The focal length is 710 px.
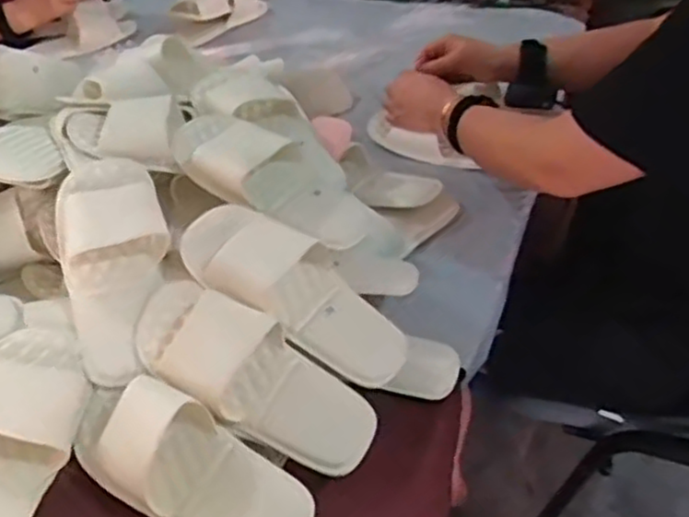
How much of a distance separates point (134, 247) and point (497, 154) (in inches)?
15.69

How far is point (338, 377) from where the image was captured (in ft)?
2.06

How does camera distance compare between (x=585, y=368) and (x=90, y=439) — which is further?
(x=585, y=368)

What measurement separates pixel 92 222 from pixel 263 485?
30.3 cm

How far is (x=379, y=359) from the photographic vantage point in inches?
25.80

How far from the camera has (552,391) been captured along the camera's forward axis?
0.91 m

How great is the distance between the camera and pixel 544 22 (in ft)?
4.01

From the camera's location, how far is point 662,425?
843 millimetres

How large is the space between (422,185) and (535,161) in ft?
0.55

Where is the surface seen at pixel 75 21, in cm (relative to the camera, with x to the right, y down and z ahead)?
(-46.6, -40.7, 120.7)

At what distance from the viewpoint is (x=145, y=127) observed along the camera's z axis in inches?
28.88

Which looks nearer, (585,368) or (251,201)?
(251,201)

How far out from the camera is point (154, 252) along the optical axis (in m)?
0.68

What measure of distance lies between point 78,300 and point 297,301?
0.20m

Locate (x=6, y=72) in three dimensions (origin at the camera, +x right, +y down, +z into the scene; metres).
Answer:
(-0.438, -0.239, 0.895)

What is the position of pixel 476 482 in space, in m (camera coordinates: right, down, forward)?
(0.228, 0.394, 1.243)

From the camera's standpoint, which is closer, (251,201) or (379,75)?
(251,201)

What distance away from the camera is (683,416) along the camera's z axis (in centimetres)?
84.1

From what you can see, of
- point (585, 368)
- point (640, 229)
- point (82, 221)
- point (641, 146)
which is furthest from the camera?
point (641, 146)

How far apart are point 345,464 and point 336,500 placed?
4.1cm

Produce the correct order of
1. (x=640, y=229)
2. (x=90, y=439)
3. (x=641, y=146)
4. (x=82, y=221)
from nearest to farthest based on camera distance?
(x=90, y=439) → (x=82, y=221) → (x=640, y=229) → (x=641, y=146)

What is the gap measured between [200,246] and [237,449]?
189 millimetres

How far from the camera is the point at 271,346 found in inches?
24.70
